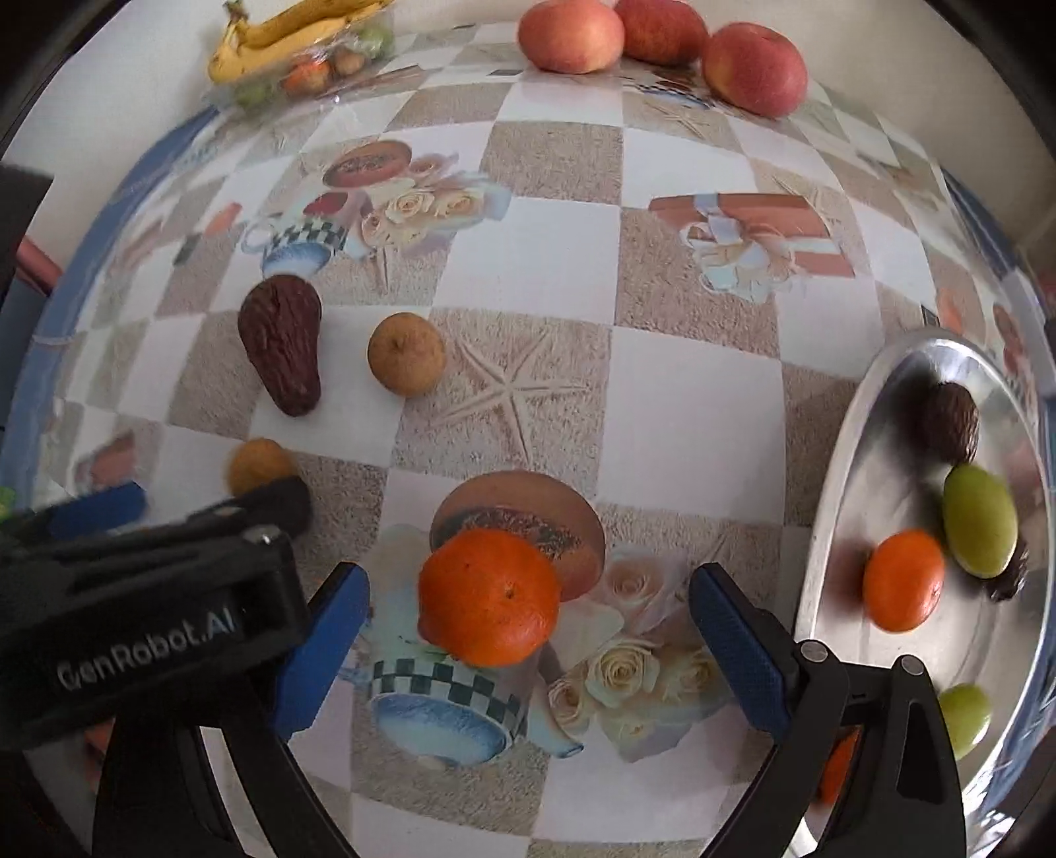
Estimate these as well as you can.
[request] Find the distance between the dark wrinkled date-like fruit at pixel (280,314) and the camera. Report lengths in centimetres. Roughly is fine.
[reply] About 12 centimetres
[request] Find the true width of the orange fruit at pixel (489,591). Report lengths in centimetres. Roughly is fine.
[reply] About 4 centimetres
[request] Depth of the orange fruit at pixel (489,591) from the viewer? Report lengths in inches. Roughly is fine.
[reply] About 4 inches
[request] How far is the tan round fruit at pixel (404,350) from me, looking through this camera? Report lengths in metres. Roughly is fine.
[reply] About 0.11 metres
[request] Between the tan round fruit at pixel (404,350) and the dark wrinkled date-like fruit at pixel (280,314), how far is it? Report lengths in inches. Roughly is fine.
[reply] About 2 inches
